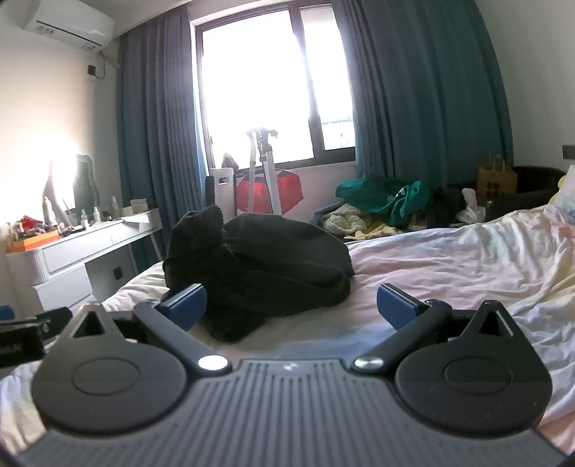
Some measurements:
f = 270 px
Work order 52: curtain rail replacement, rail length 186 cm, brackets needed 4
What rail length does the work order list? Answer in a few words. 186 cm
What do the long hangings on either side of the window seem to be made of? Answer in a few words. Blue-grey fabric
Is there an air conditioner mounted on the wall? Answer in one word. Yes
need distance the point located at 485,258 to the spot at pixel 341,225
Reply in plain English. The real-world distance between the point located at 485,258 and the spot at pixel 341,225 is approximately 1.10 m.
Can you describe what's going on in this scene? A camera looks past a dark gripper across a bed with a pale patterned sheet, where a dark grey garment or cloth lies in a heap. Behind it are a tall bright window with blue-grey curtains, a pile of clothes and fabric, and a white table with a mirror on the left. An air conditioner is mounted high on the wall.
